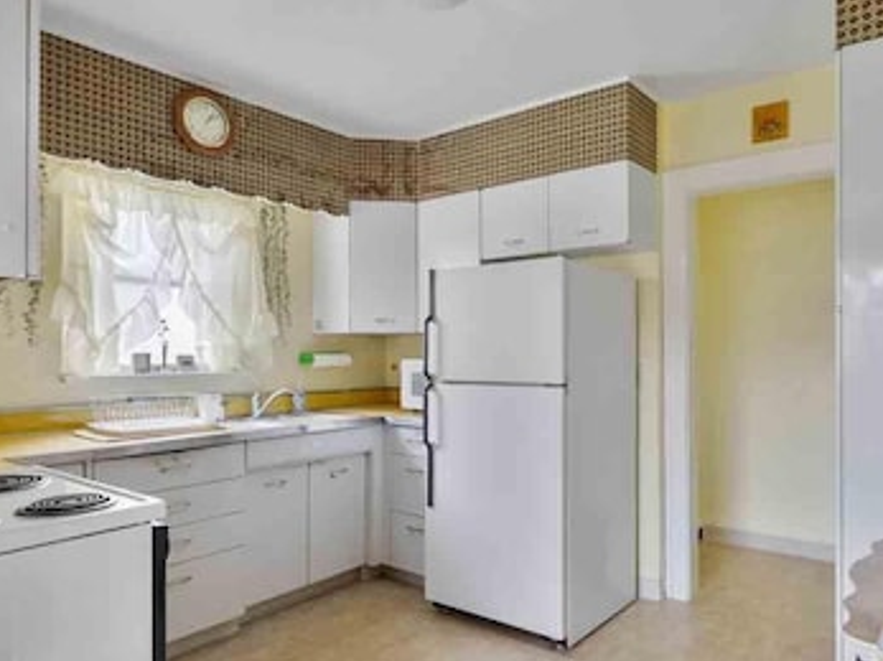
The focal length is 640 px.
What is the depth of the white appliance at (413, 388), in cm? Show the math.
Edges: (413, 357), (414, 412)
Real size ≈ 29.7 cm
Size in pixels = √((414 − 413)² + (412 − 357)²) = 55 px
Distance = focal length × real size / size in pixels = 640 × 29.7 / 55 = 345.6 cm
